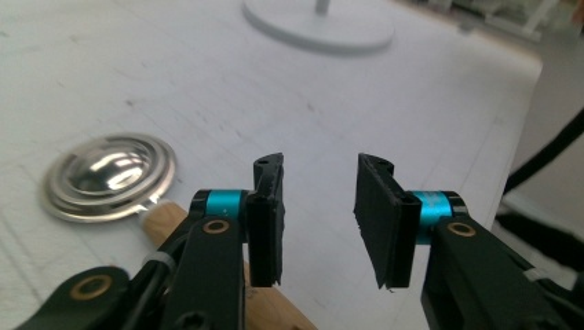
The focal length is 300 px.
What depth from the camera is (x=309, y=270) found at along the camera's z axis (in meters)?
0.162

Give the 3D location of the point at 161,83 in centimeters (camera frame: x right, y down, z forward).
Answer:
(-11.3, -7.1, 25.7)

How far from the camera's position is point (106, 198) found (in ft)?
0.542

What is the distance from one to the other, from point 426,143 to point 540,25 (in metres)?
4.004

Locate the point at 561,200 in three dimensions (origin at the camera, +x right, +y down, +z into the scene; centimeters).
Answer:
(110.6, 14.5, 122.0)

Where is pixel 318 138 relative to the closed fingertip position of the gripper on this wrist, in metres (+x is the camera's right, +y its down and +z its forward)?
(0.012, -0.029, 0.126)

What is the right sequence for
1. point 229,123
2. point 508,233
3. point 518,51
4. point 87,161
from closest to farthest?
point 87,161 < point 229,123 < point 508,233 < point 518,51

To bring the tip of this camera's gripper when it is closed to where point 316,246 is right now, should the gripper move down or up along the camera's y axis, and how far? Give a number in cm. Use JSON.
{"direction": "down", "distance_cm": 4.0}

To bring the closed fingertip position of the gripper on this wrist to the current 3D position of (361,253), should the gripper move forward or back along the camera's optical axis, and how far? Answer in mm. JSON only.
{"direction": "forward", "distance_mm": 61}

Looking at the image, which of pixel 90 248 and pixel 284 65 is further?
pixel 284 65

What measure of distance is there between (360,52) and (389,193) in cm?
31.5

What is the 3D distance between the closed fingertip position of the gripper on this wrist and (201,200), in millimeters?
46

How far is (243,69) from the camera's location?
0.964 feet

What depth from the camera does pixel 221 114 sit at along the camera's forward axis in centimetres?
24.0

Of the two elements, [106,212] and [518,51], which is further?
[518,51]

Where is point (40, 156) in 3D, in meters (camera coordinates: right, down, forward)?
(-0.158, -0.006, 0.186)

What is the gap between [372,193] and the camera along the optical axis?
90 millimetres

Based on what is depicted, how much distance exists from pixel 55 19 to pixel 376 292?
0.385 meters

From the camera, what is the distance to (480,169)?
246 millimetres

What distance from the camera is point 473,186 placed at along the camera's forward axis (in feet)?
0.755

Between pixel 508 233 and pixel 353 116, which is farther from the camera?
pixel 508 233

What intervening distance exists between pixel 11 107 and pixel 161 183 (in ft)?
0.428

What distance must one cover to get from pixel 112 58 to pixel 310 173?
0.214 meters

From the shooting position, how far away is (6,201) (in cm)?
16.2

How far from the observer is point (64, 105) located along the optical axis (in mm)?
220

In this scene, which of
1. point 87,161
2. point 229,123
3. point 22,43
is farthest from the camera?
point 22,43

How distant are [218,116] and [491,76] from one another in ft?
1.163
